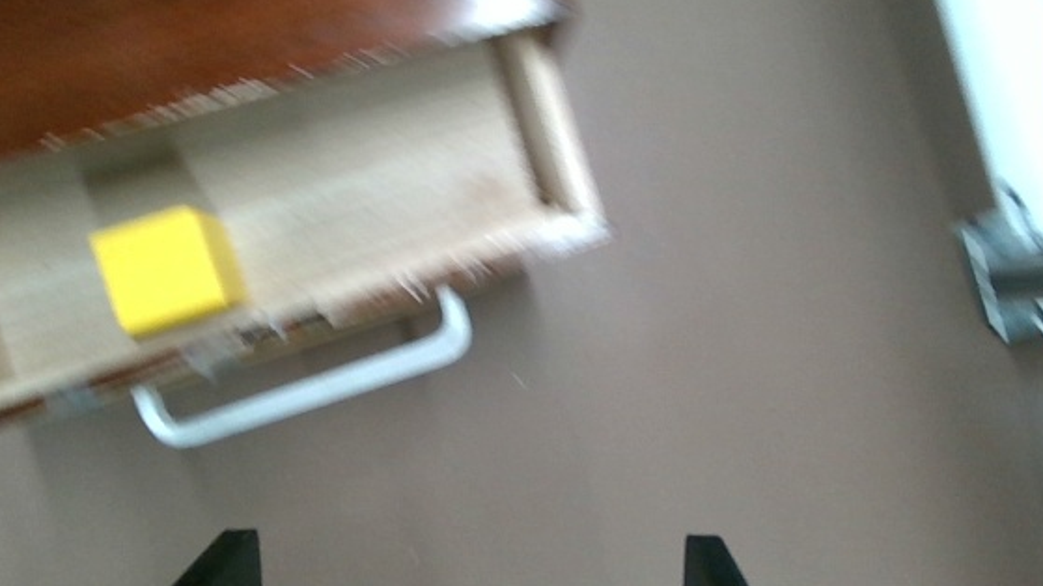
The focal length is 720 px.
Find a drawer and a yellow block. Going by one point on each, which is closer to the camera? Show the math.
Drawer: at (375, 185), depth ≈ 39.6 cm
Yellow block: at (168, 264), depth ≈ 33.3 cm
Comparison: 33.3 < 39.6
Answer: yellow block
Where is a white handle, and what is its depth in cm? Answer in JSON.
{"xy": [420, 357], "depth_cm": 37.2}
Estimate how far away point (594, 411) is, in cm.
53.4
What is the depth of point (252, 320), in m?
0.336
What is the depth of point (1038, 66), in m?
0.558
